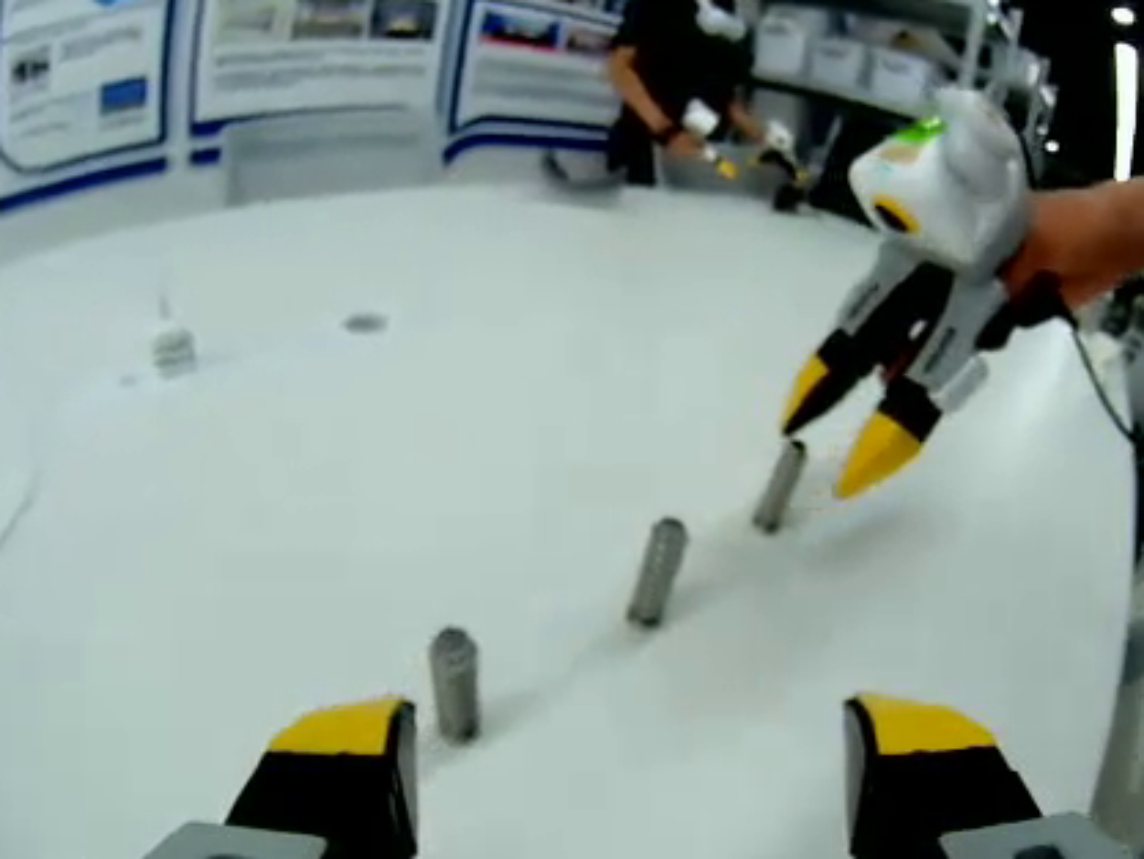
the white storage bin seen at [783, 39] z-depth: 223 cm.
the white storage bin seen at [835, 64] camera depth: 214 cm.
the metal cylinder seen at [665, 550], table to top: 6 cm.
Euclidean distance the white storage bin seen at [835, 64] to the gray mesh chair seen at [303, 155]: 235 cm.
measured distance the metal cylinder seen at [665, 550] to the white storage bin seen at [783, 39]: 286 cm.
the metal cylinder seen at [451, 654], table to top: 6 cm.
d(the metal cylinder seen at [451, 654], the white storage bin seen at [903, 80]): 266 cm.
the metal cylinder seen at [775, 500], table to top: 5 cm.
